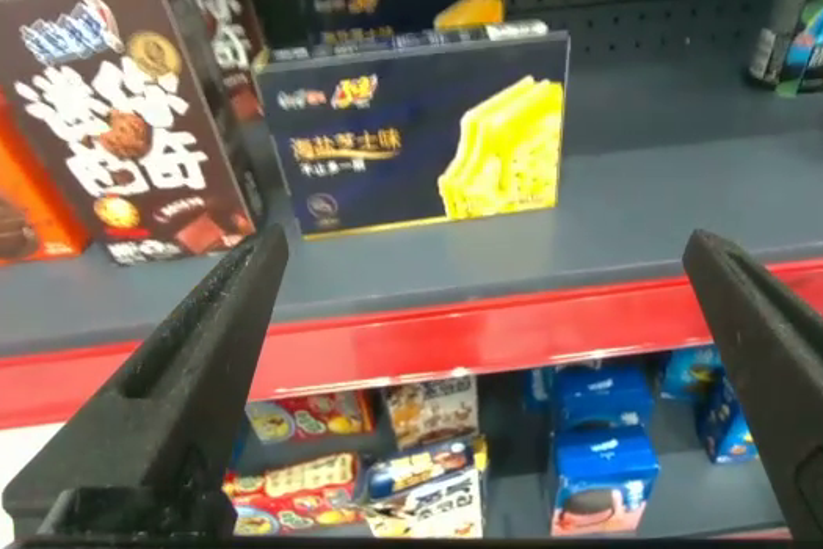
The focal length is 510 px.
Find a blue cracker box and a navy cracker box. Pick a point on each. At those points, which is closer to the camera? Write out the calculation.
Blue cracker box: pixel (604, 472), depth ≈ 48.3 cm
Navy cracker box: pixel (416, 118), depth ≈ 26.7 cm
Depths: 26.7 < 48.3
Closer: navy cracker box
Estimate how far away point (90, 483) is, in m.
0.064
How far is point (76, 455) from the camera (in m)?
0.067
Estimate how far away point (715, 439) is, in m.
0.593
